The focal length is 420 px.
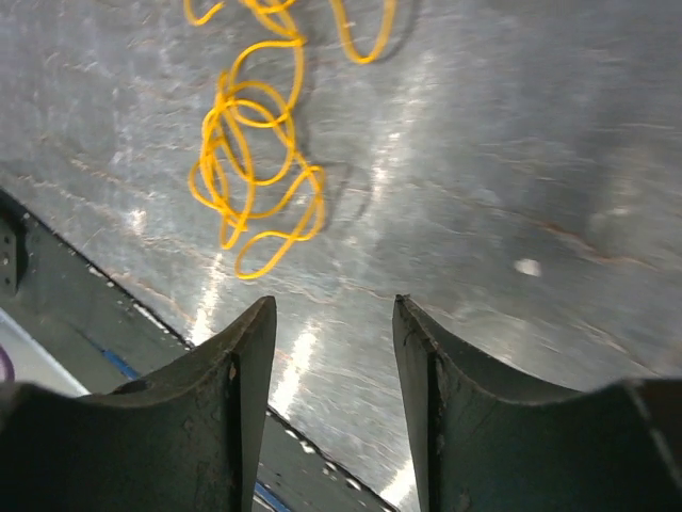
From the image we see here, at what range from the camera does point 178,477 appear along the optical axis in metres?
0.061

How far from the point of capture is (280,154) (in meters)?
0.187

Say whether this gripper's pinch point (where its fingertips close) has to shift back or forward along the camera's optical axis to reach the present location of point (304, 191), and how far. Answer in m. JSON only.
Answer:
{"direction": "forward", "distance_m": 0.037}

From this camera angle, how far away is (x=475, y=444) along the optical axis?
0.062m

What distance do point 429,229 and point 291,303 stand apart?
0.082 metres

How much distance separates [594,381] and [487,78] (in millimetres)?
115

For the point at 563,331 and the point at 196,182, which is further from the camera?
the point at 196,182

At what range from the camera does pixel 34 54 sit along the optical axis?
0.248 m

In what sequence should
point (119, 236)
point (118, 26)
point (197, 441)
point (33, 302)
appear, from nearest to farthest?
point (197, 441) → point (118, 26) → point (119, 236) → point (33, 302)

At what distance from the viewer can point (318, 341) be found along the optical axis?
209 mm

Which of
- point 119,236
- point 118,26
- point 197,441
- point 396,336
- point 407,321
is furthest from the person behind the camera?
point 119,236

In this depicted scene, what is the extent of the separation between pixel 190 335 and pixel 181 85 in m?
0.143

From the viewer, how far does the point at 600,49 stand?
123 mm

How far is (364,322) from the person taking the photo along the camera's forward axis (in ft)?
0.630

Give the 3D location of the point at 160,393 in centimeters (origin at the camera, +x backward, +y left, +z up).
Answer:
(-7.0, 3.0, -2.3)

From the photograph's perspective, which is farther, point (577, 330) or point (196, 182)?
point (196, 182)

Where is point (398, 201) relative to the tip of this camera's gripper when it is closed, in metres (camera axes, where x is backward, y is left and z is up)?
(-0.018, -0.026, 0.040)

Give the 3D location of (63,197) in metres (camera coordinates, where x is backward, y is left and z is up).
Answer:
(-0.278, 0.186, 0.040)

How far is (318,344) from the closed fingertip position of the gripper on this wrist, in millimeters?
66

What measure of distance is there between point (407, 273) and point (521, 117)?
0.072 meters

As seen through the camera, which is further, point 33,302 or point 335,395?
point 33,302

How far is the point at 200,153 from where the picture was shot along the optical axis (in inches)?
8.22

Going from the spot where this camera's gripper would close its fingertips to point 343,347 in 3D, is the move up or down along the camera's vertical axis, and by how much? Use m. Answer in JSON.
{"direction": "down", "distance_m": 0.026}

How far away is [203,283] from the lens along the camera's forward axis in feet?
0.775

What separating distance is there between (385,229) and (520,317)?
0.062 meters

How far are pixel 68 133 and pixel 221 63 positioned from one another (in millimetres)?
133

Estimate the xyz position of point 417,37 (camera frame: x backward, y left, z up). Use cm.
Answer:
(-14.6, -2.8, 7.7)
